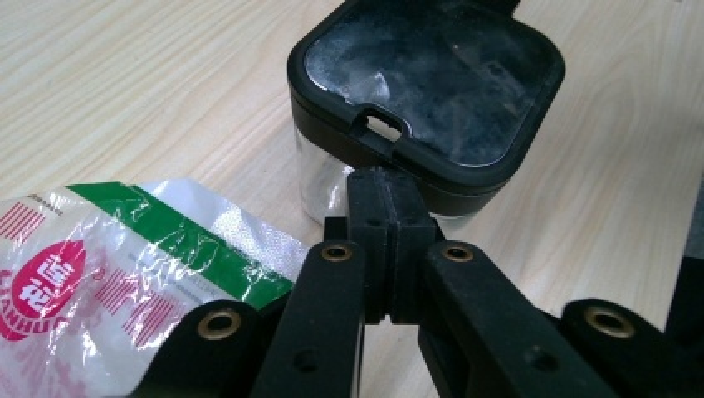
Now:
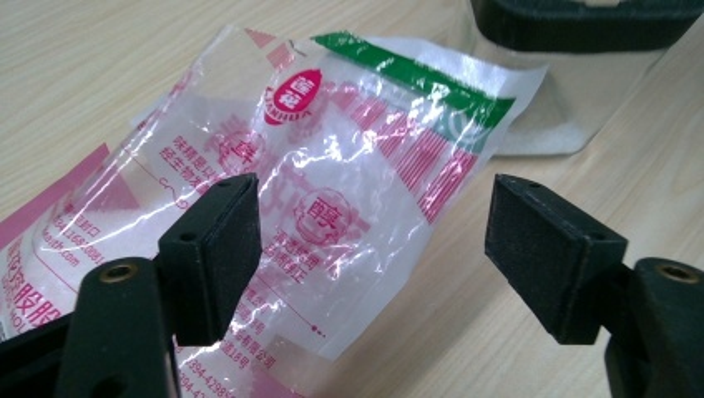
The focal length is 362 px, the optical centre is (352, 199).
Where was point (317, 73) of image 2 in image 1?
[79, 249]
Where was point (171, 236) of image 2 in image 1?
on the gripper
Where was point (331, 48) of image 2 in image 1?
[98, 205]
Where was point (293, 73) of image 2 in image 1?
[41, 248]
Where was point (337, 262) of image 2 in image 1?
out of view
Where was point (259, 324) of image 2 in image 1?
out of view
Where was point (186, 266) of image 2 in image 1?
out of view
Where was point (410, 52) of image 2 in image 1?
[205, 215]
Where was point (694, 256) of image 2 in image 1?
hidden
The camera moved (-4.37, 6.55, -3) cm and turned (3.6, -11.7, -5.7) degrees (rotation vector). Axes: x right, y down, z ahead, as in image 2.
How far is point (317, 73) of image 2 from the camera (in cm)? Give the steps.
Same point in image 1: (79, 249)
Lens distortion: small
Corrected for the turn = (79, 249) rotated by (-3.6, 11.7, 5.7) degrees = (175, 244)
Parallax in y = 244 − 73 = 171 px
Pixels from centre = 244 − 199 = 45 px
Depth = (focal length × move down − pixels from centre × move ahead) ÷ parallax = (362 × 6.55 − 45 × (-3)) ÷ 171 = (2371.1 − (-135)) ÷ 171 = 2506.1 ÷ 171 = 14.7 cm
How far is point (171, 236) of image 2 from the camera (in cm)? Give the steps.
Same point in image 1: it moves with the camera, so can't triangulate
Depth by eye ≈ 6.9 cm
